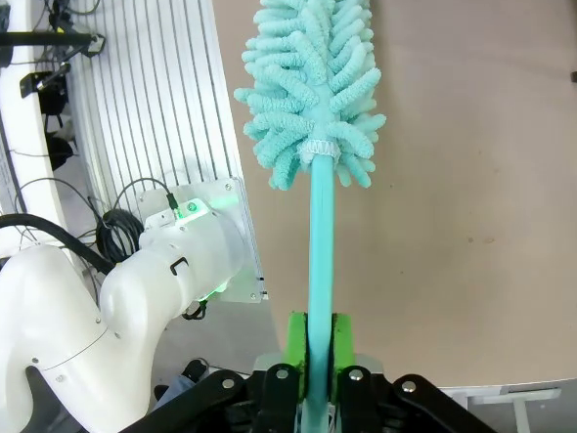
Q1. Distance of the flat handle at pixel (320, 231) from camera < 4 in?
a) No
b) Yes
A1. a)

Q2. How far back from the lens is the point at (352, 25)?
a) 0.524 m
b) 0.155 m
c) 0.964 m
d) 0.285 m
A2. b)

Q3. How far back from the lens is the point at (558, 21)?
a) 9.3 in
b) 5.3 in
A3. a)

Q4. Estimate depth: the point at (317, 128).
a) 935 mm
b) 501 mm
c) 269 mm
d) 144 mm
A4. d)

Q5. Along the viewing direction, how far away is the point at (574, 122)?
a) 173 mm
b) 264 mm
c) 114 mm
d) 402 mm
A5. b)

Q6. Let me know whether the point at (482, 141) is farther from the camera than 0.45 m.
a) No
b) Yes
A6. a)

